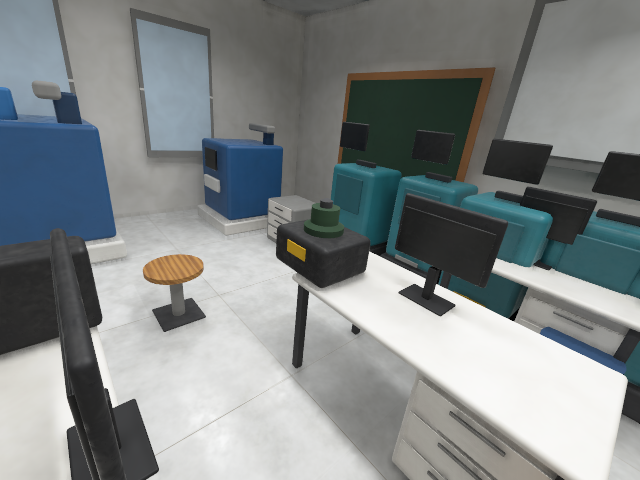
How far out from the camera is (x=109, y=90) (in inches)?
153.70

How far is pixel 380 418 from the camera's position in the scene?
6.068 ft

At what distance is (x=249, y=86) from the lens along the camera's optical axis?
5.08 m

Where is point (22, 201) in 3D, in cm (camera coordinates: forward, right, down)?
(272.7, -271.9, -35.2)

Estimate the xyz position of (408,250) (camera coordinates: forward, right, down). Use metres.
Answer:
(1.757, 0.521, 0.062)

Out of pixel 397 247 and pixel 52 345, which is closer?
pixel 52 345

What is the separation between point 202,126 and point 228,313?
3.34 metres

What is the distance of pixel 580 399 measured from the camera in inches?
46.68

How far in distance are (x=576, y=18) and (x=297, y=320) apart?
11.584ft

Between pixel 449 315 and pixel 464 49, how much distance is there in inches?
133.17

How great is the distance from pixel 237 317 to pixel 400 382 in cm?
142.4

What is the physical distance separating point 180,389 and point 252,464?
2.241 feet

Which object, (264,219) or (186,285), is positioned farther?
(264,219)

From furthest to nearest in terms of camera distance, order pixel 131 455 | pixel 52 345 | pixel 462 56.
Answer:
pixel 462 56, pixel 52 345, pixel 131 455

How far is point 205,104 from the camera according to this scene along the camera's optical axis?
4.61m

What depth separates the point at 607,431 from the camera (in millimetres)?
1064

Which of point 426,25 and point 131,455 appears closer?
point 131,455

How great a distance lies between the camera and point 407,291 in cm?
180.1

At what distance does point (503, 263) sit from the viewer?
237.4cm

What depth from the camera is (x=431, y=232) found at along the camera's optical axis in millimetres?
1625

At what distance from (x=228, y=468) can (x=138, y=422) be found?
847 mm

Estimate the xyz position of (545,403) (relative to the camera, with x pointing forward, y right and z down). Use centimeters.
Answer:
(115.1, 87.0, 63.1)

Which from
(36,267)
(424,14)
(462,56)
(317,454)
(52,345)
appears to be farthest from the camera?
(424,14)
